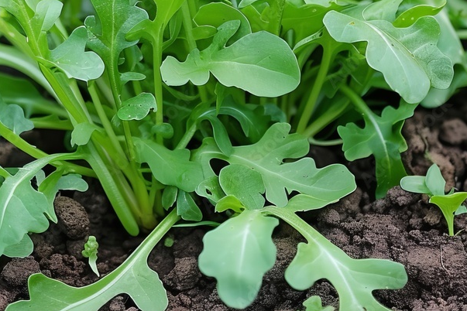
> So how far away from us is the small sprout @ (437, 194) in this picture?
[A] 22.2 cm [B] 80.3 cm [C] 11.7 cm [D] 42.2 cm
D
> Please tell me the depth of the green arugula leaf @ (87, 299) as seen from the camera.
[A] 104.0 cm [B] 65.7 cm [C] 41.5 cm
C
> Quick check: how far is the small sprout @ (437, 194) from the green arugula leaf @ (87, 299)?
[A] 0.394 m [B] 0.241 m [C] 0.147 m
C
